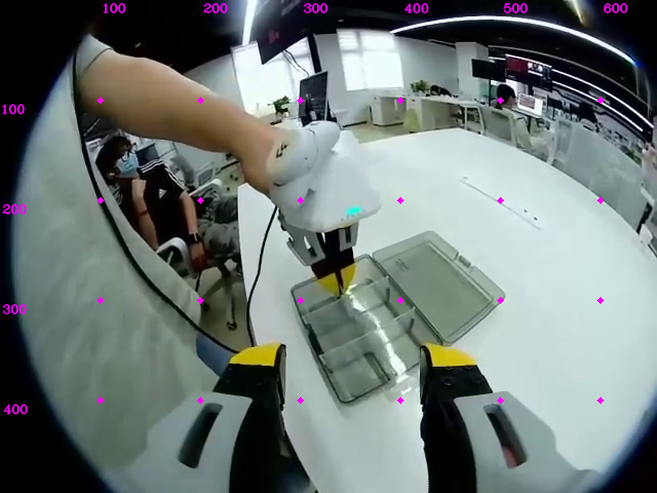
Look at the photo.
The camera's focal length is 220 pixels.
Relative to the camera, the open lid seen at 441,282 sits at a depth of 0.28 metres.
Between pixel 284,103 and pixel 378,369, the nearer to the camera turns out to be pixel 378,369.
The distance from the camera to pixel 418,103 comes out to 3.12 metres.
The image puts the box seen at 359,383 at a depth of 0.21 metres.
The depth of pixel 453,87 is 4.06 metres.
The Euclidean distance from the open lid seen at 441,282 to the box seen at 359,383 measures 0.17 metres.
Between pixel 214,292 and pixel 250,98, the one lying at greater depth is pixel 250,98.
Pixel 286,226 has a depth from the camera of 0.20 metres.
